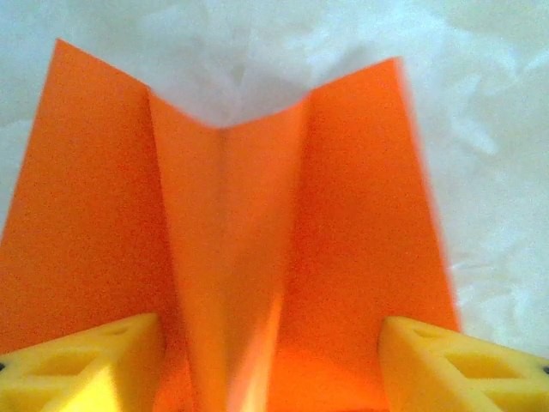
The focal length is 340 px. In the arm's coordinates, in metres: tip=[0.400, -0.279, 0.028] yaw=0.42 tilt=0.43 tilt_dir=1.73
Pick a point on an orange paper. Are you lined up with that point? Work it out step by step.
Orange paper: pixel (277, 232)
Spot straight below the gripper: (271, 330)
Error right in the image ≈ 0.002 m
Error up in the image ≈ 0.026 m
Image right, in the arm's axes = (cos(yaw), sin(yaw)) = (cos(0.42), sin(0.42)) = (0.913, 0.408)
Image up, in the arm's axes = (-sin(yaw), cos(yaw)) = (-0.408, 0.913)
Move = error right · image right + error up · image up = 0.002 · (0.913, 0.408) + 0.026 · (-0.408, 0.913) = (-0.009, 0.025) m
New position = tip + move = (0.400, -0.279) + (-0.009, 0.025) = (0.391, -0.254) m
Distance to move = √((-0.009)² + 0.025²) = 0.027 m
Lined up (within 0.02 m)? 0.027 ≥ 0.02, so no
